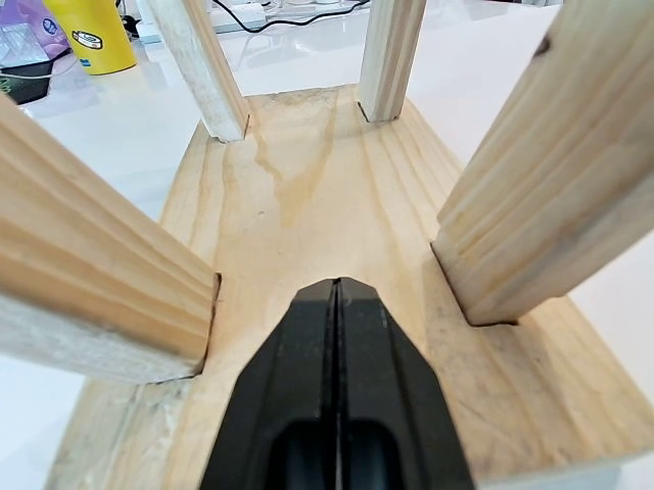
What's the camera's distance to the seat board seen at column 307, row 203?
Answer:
13.9 centimeters
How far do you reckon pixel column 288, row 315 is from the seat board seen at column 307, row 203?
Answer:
7.7 centimeters
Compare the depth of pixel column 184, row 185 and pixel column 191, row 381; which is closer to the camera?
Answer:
pixel column 191, row 381
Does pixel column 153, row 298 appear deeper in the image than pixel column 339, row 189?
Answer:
no
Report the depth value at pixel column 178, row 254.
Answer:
9.7 centimeters
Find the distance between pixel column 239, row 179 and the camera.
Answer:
15.5 centimeters
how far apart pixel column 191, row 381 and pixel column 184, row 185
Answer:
10.3 centimeters
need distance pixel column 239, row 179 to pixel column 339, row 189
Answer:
5.1 centimeters
